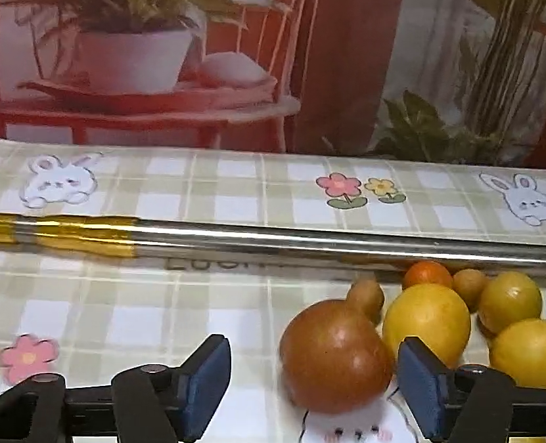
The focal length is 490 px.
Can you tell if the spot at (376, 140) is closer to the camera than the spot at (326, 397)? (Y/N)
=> N
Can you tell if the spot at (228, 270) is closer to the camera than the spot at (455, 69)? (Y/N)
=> Y
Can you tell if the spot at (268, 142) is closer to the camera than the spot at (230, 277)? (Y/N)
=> N
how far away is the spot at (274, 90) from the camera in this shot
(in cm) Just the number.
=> 63.8
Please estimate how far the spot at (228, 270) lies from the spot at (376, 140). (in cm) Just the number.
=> 42.6
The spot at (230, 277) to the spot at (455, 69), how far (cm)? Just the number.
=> 47.7
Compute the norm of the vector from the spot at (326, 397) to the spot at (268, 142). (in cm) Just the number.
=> 48.4
